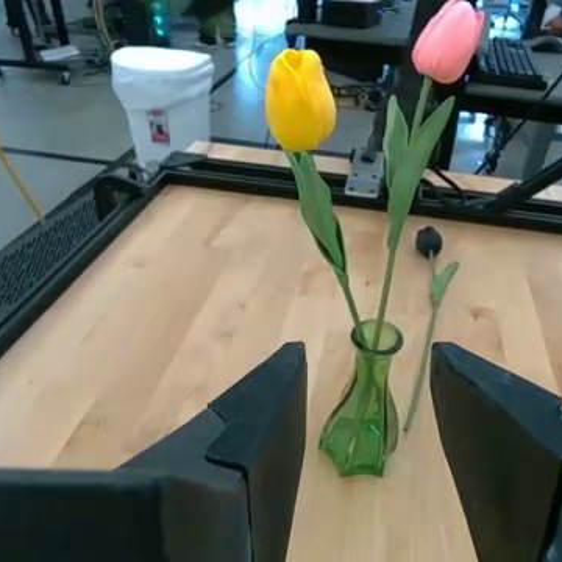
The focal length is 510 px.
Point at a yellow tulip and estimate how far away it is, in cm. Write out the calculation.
Pixel: (300, 110)
Endpoints: (300, 50), (300, 150)
Size in pixels = 150 - 50 = 100 px
Physical size ≈ 4.2 cm
Distance = focal length × physical size / size in pixels = 510 × 4.2 / 100 = 21.4 cm
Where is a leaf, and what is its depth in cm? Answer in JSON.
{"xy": [439, 286], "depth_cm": 60.7}
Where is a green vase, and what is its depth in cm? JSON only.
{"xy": [359, 434], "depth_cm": 39.0}
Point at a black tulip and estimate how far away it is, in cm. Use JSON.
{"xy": [430, 239], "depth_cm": 67.5}
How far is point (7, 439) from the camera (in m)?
0.412
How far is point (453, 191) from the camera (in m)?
0.799
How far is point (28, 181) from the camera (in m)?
2.708
